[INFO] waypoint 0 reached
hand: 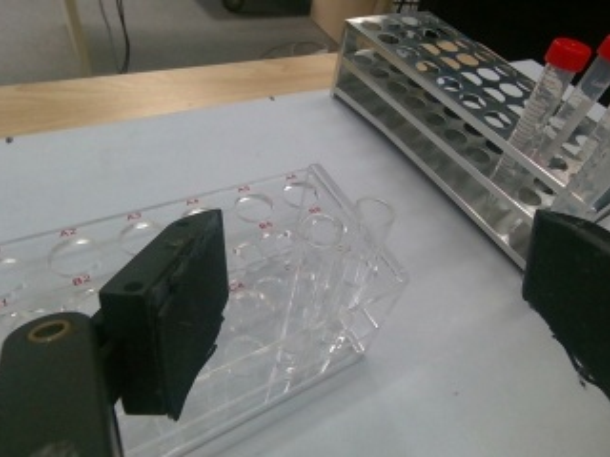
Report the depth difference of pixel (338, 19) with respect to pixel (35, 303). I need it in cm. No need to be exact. 192 cm.
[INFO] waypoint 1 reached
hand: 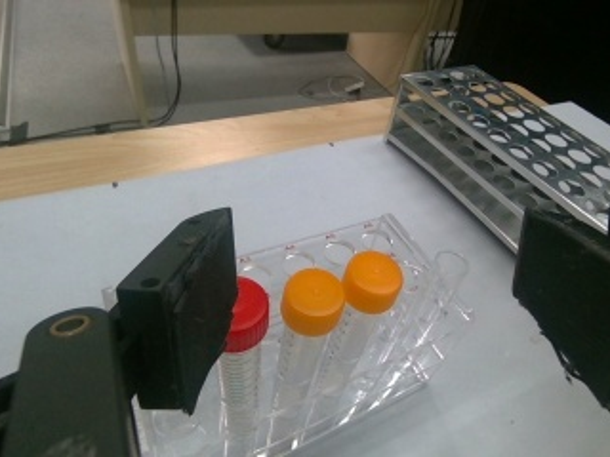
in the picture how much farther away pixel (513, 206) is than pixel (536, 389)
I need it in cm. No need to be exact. 6 cm.
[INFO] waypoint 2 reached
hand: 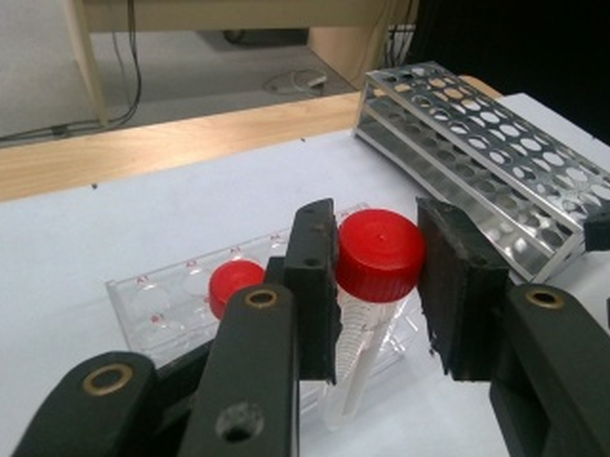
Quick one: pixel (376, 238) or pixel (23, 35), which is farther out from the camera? Pixel (23, 35).
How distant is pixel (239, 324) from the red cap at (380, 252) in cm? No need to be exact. 4 cm.
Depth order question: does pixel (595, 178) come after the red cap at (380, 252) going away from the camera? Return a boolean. True
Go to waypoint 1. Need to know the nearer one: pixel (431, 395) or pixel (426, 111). Pixel (431, 395).
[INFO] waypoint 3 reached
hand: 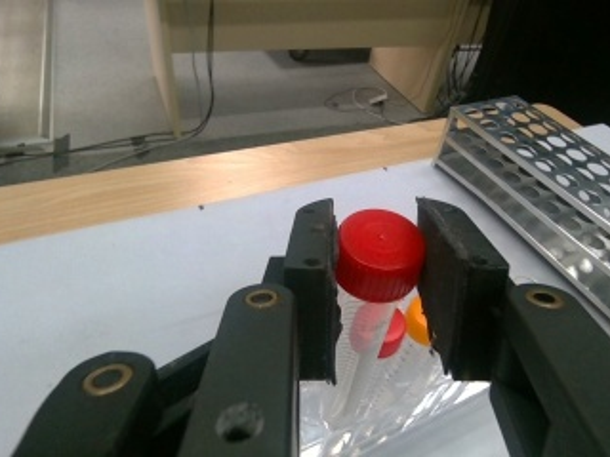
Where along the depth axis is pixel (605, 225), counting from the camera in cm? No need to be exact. 30 cm.
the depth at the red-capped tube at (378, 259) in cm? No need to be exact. 9 cm.
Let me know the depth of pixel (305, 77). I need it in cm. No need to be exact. 220 cm.
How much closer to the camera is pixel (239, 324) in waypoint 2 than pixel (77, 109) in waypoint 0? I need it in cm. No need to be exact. 29 cm.
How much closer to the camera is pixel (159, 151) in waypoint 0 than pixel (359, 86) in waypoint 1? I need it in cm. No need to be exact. 176 cm.
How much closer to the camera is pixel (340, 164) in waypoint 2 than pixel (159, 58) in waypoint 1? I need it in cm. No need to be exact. 156 cm.
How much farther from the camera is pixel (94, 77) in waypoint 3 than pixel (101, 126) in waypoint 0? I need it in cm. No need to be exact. 167 cm.
